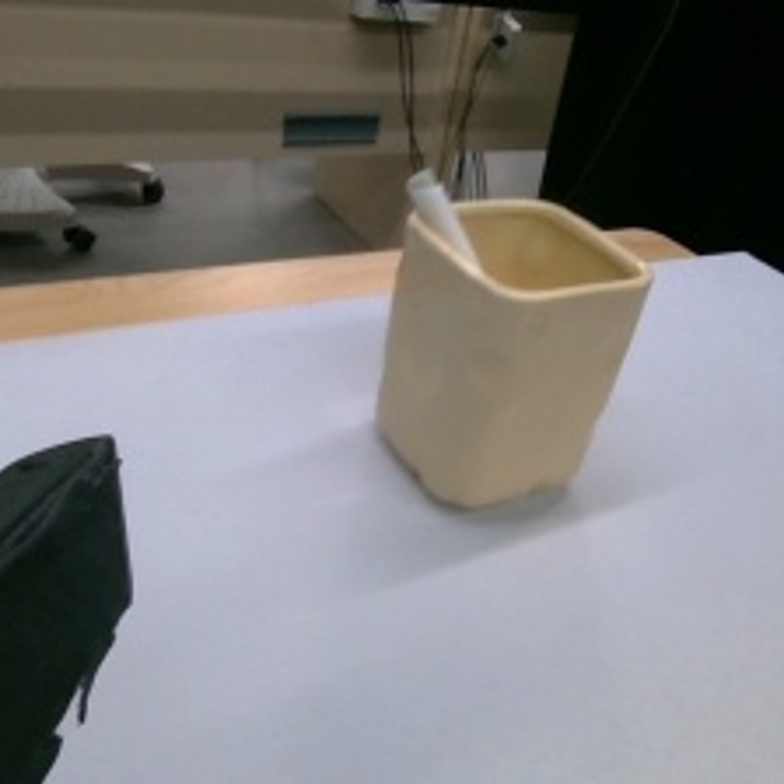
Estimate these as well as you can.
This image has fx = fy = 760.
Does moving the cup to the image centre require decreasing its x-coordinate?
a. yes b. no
a
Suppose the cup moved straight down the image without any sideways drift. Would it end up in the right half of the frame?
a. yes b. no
a
